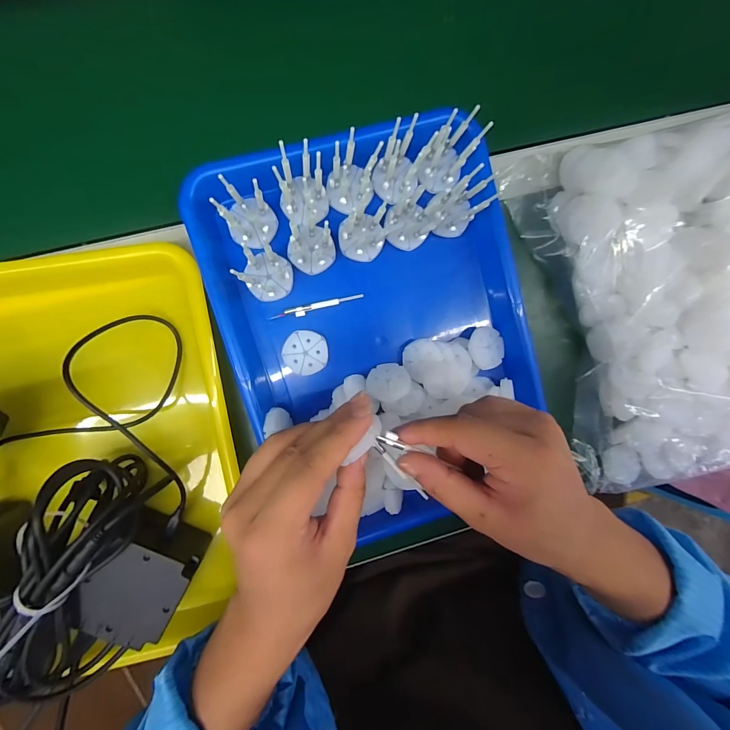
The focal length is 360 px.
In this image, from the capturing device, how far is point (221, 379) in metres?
0.288

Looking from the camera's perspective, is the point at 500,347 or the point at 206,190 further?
the point at 500,347

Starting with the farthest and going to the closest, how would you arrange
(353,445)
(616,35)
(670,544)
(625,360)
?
1. (616,35)
2. (625,360)
3. (670,544)
4. (353,445)

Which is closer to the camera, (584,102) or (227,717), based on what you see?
(227,717)

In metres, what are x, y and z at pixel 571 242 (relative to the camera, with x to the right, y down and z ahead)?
(0.178, -0.106, 0.310)

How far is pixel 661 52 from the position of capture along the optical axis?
0.438 metres

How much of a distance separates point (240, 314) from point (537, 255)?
0.272 m

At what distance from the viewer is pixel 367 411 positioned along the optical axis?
0.211 meters

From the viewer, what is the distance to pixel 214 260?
28.5cm

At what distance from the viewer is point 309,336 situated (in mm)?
309

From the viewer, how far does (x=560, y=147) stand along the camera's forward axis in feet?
1.051

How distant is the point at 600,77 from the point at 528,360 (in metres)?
0.446

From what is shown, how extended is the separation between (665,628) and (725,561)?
5.289ft

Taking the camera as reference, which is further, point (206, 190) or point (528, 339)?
point (528, 339)

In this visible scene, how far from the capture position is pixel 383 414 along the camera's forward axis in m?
0.303

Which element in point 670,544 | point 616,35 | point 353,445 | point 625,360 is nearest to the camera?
point 353,445

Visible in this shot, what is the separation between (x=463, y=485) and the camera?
219 millimetres

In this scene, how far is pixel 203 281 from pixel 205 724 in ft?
0.969

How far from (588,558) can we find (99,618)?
34.9cm

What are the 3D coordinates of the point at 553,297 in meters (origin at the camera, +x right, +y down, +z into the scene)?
(0.183, -0.066, 0.347)

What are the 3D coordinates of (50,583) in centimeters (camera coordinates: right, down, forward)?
(-20.7, 14.4, 23.5)

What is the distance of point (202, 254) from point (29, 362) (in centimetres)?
17.6

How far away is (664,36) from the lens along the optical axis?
1.419 feet
